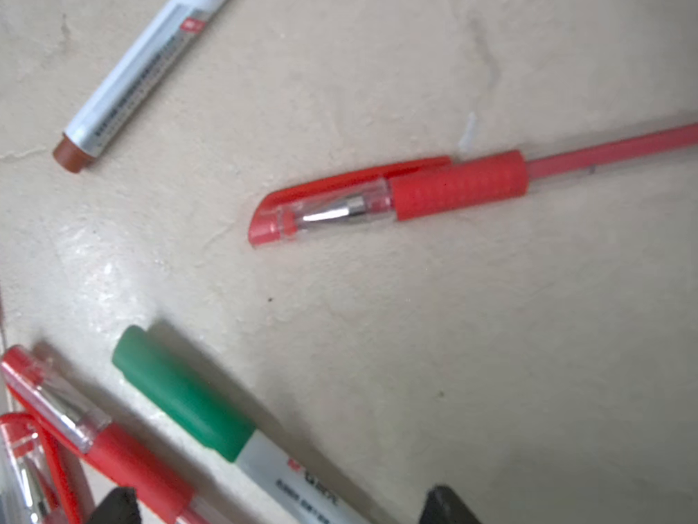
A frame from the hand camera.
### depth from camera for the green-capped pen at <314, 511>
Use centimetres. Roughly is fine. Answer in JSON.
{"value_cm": 12}

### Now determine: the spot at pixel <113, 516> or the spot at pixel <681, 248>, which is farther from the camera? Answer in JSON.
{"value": "spot at pixel <681, 248>"}

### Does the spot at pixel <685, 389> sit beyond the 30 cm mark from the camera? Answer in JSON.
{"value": false}

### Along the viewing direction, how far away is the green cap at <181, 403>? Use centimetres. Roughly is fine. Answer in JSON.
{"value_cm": 12}

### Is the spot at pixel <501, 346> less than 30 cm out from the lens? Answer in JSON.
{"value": true}

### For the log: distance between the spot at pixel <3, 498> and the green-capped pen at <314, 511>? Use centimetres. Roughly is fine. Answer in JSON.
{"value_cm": 10}

